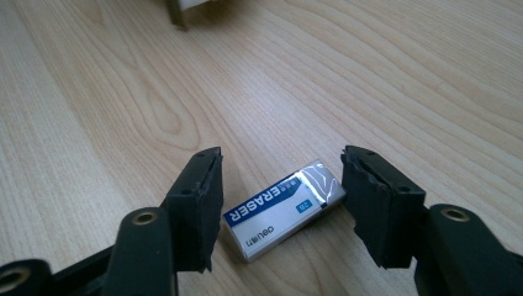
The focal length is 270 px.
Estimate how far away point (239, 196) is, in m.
0.109
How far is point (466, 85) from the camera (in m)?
0.140
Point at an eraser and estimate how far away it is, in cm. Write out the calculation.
Location: (284, 207)
Edges: (233, 240), (336, 179)
Size in pixels = √((336 - 233)² + (240 - 179)²) = 120 px
Actual size ≈ 3.9 cm
Depth = focal length · actual size / size in pixels = 270 · 3.9 / 120 = 8.8 cm
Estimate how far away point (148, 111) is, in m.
0.131
